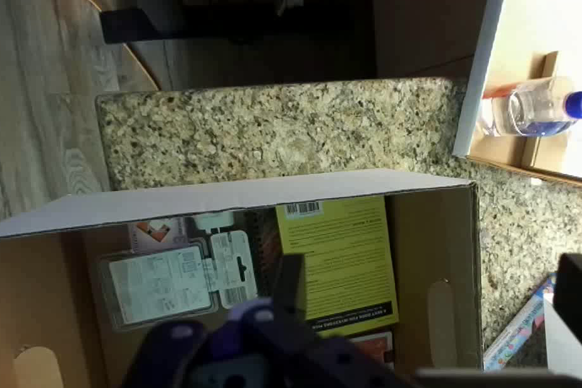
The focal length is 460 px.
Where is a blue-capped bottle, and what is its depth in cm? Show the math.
Location: (531, 108)
Edge pixels: (535, 79), (542, 136)
Span in the image = √((542 − 535)² + (136 − 79)²) = 57 px
Physical span ≈ 6.8 cm
Distance = focal length × physical span / span in the image = 460 × 6.8 / 57 = 54.9 cm
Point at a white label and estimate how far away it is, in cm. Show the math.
Location: (160, 278)
Edge pixels: (116, 294), (205, 277)
Span in the image = √((205 − 116)² + (294 − 277)²) = 91 px
Physical span ≈ 10.7 cm
Distance = focal length × physical span / span in the image = 460 × 10.7 / 91 = 54.1 cm
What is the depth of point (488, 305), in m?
0.72
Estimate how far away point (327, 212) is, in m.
0.59
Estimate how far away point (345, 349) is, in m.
0.10
